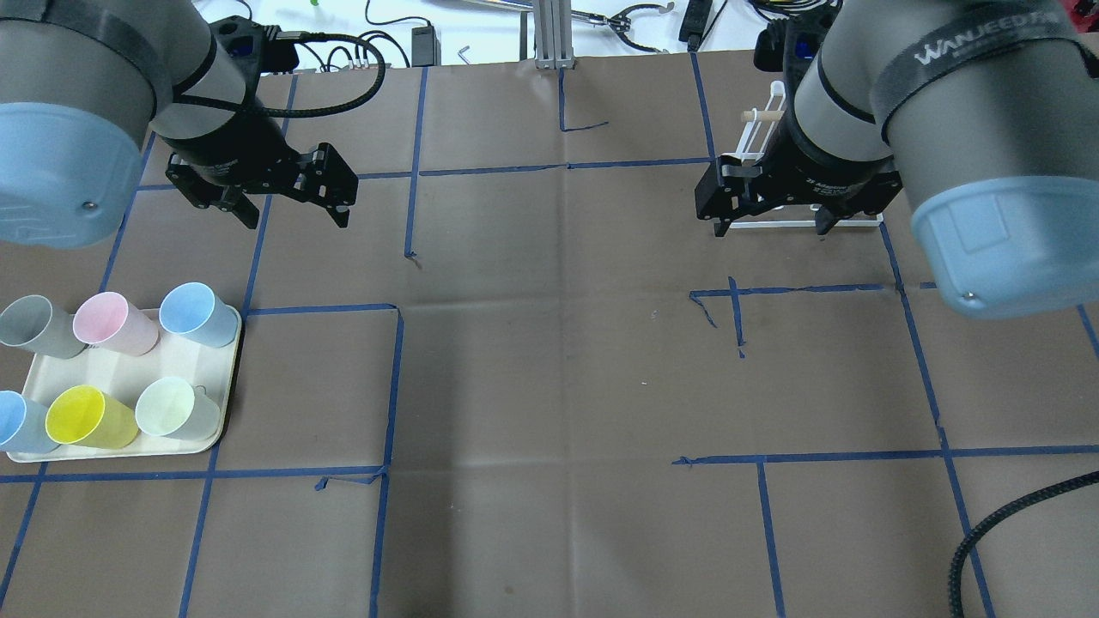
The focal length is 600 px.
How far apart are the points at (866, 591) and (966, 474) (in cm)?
20.0
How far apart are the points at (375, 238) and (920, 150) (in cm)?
81.6
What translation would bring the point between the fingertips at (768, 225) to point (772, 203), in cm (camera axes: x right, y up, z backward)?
-2.6, 0.6, 8.0
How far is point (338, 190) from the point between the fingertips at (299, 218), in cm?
9.7
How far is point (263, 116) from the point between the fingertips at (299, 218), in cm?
15.0
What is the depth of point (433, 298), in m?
0.898
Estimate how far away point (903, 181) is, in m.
0.279
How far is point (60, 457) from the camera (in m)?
0.830
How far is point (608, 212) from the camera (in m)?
0.944
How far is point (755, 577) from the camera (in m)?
0.718
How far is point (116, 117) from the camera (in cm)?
30.6
